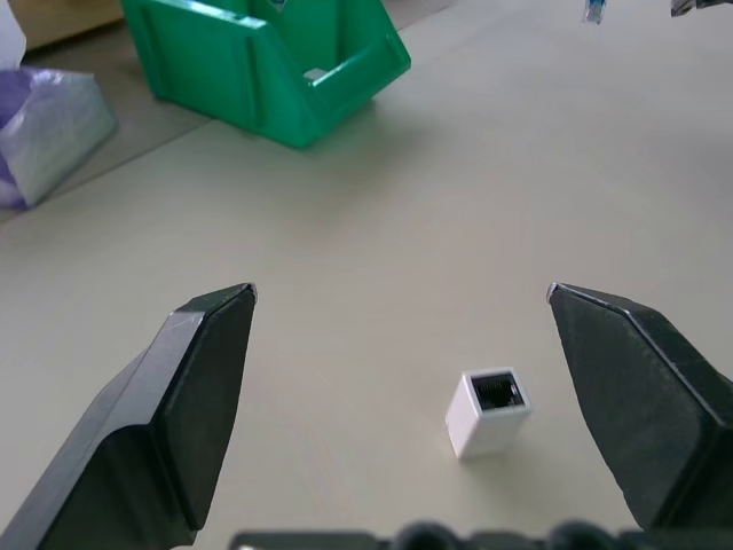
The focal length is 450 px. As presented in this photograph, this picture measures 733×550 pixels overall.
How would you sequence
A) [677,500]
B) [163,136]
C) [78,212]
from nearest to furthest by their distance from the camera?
[677,500]
[78,212]
[163,136]

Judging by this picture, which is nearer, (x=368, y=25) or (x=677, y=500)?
(x=677, y=500)

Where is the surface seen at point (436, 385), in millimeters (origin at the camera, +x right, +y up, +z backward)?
(29, -45, -185)

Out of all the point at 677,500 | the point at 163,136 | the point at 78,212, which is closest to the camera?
the point at 677,500

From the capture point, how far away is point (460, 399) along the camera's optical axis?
0.158 metres

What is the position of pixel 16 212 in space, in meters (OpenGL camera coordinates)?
(-0.195, 0.036, -0.248)

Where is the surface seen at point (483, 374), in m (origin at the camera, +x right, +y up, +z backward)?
(0.040, -0.033, -0.154)

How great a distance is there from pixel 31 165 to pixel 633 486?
304 millimetres

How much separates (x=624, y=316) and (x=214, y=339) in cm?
7.2

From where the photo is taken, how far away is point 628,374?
0.076m

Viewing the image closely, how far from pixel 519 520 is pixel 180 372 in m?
0.135

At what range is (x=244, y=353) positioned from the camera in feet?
0.318

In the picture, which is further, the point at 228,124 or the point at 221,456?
the point at 228,124

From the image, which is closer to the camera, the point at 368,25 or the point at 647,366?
the point at 647,366

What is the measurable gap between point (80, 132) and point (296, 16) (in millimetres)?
177

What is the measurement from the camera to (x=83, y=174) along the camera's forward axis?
0.899 feet

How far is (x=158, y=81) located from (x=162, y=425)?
0.324 meters

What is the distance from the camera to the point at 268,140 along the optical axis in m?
0.308

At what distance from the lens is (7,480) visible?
0.152m

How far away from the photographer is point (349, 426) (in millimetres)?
172

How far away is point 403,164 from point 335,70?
0.238 ft

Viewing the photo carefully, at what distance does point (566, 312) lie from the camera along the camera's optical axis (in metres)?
0.099

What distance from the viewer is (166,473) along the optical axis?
0.209 ft
